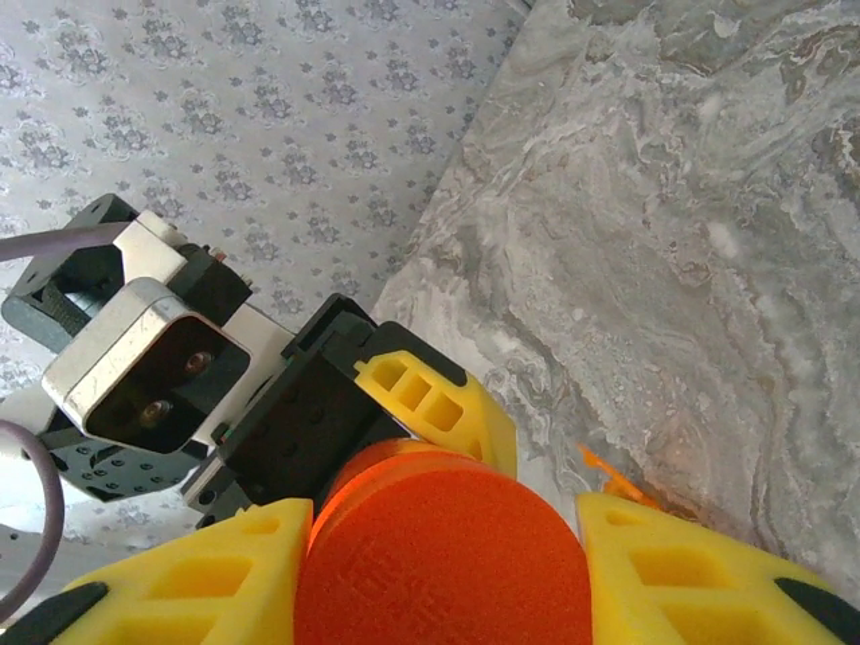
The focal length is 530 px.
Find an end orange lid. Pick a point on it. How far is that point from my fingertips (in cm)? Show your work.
Where the fingertips would meet: at (437, 521), depth ≈ 9.3 cm
End orange lid: at (434, 550), depth ≈ 7.8 cm
Forward = object depth - fingertip depth = 7.8 - 9.3 = -1.5 cm
Right of the fingertips ≈ -0.1 cm
Down from the fingertips ≈ -0.2 cm
Straight-line distance = √(forward² + right² + down²) = √((-1.5)² + (-0.1)² + (-0.2)²) = 1.5 cm
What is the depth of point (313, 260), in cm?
74.5
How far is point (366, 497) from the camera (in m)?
0.079
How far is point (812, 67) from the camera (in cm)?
31.5
